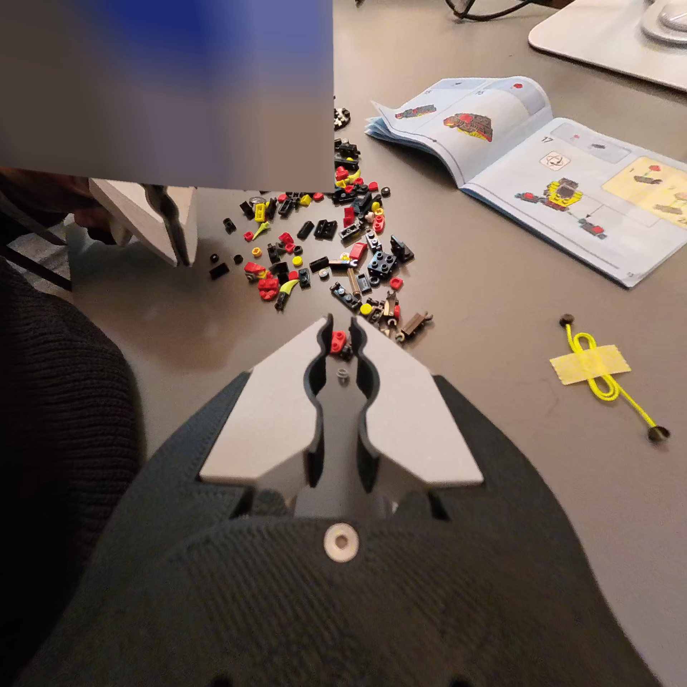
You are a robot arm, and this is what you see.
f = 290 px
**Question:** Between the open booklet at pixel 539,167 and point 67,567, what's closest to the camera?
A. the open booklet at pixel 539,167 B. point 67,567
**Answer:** B

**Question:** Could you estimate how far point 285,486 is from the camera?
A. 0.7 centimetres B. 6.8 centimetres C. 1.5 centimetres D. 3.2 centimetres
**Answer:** B

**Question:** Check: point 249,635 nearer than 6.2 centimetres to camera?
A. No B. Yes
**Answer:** B

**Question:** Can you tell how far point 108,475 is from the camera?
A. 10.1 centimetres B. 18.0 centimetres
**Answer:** B

